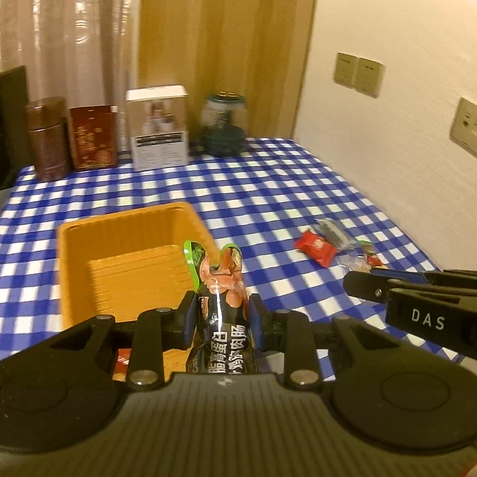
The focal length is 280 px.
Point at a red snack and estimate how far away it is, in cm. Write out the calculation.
Position in the image: (316, 247)
Opposite edges: (300, 236), (332, 258)
Apparent size = √((332 − 300)² + (258 − 236)²) = 39 px
Actual size ≈ 6.6 cm
Distance from the camera = focal length × actual size / apparent size = 280 × 6.6 / 39 = 47.4 cm
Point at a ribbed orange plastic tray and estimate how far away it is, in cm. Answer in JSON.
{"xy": [122, 262], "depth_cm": 40.8}
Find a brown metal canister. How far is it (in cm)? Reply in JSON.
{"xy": [47, 115], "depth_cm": 48.6}
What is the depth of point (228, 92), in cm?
71.4
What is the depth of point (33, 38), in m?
0.894
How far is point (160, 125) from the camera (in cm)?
57.9
